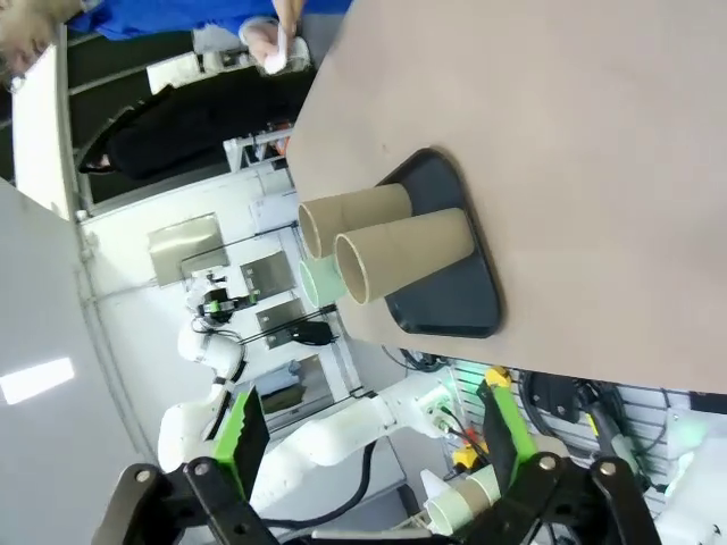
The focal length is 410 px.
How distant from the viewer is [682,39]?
0.185 meters

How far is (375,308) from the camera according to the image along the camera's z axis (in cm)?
90.9

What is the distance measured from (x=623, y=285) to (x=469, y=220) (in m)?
0.210

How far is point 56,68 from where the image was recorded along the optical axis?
3.174m

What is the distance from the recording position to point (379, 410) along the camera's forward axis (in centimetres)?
96.9

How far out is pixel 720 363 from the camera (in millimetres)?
236

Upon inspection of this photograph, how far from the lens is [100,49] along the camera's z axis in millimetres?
3557

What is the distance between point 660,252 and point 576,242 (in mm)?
92

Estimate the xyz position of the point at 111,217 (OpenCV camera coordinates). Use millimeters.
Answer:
(-2788, -710, 3840)

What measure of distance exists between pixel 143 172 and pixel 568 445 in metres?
2.498

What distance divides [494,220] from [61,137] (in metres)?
4.776

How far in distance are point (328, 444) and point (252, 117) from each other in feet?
6.658

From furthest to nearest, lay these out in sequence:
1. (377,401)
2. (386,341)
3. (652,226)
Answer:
1. (377,401)
2. (386,341)
3. (652,226)

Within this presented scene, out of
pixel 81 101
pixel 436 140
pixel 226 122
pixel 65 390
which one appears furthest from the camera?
pixel 81 101

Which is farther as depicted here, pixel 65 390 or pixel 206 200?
pixel 206 200

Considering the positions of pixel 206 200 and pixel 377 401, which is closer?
pixel 377 401

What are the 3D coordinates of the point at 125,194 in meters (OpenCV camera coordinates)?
(-2.701, -0.978, 3.959)

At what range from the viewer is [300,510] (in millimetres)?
4042

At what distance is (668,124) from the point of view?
227 millimetres

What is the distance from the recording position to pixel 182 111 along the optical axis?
2.017 metres

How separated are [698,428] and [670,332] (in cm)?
24.0

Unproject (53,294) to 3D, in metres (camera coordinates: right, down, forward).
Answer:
(-2.774, 0.104, 2.887)

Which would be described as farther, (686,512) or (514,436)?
(686,512)
